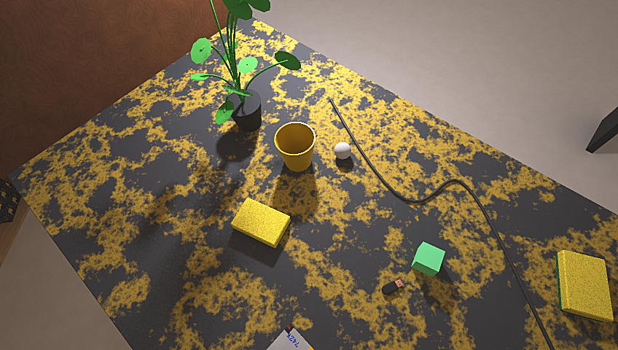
40 centimetres — is the block at (x=428, y=259) closer than that to the camera? Return a boolean.
False

Could you tell me how far apart the USB stick at (x=391, y=286) and the cup at (x=295, y=144) really are in cm? Number only.
37.5

Measure how far the point at (x=25, y=152) and the block at (x=428, y=259) are from each other. Report lengths in cm. Number only.
96.7

I'd like the distance from the camera to the cup at (x=295, y=144). Report lengths in cm. Number only.
75.6

Estimate how far the point at (x=244, y=211) lies from the point at (x=157, y=319) in the physical scene. Report lengths in cm. Number only.
25.8

Looking at this photo, what's the depth of the point at (x=270, y=218) in cm? Number only.
66.2

When you look at this photo, can you tell me which of the two, the point at (x=331, y=100) or the USB stick at (x=391, y=286), is positioned farther away from the camera that took it?
point at (x=331, y=100)

